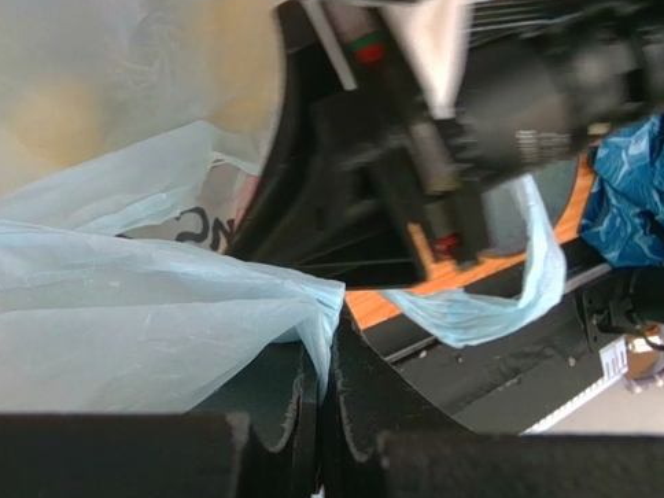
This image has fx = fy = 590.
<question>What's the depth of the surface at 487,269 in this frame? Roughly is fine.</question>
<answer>Approx. 0.53 m.</answer>
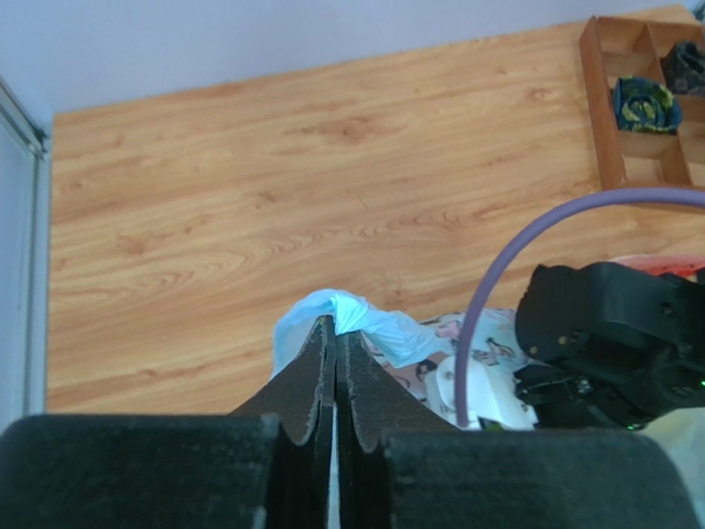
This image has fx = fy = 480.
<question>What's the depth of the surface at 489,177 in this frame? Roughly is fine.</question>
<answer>Approx. 0.67 m.</answer>
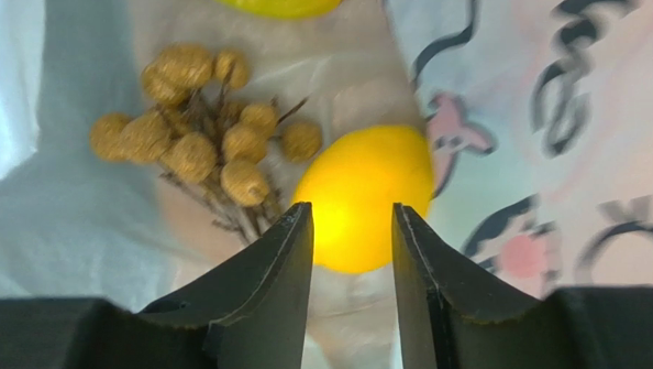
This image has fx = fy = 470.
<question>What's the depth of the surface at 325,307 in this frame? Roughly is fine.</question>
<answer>Approx. 0.31 m.</answer>
